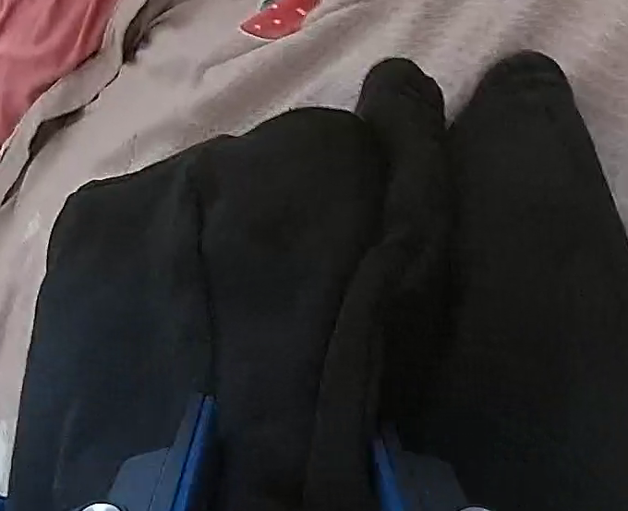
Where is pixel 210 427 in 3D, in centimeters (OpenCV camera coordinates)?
(-2.1, 3.4, 10.9)

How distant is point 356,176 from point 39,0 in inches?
19.06

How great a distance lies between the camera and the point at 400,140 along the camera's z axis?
14.2cm

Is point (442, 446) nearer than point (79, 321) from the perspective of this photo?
Yes

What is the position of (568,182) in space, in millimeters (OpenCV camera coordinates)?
(58, -17, 120)

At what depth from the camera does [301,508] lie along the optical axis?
0.097m

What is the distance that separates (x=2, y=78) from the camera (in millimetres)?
526

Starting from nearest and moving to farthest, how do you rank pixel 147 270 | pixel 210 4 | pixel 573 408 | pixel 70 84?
pixel 573 408, pixel 147 270, pixel 210 4, pixel 70 84

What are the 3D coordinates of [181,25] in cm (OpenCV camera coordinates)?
(-9.4, -16.7, 38.0)

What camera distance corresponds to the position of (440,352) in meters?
0.119

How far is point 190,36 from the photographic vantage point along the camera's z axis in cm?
35.2

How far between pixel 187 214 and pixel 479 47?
4.53 inches

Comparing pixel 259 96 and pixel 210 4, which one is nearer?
pixel 259 96

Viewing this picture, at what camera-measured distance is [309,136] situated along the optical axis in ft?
0.491

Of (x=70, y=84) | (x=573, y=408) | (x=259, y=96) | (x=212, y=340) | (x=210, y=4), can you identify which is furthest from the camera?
(x=70, y=84)

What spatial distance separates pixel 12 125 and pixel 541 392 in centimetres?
62.6

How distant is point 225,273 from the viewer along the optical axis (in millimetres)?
143

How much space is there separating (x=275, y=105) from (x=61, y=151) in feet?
1.025

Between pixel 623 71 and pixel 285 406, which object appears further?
pixel 623 71

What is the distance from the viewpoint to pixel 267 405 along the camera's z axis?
11.3 cm

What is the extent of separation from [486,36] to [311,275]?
11.7 cm

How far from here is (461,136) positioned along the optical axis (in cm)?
14.7
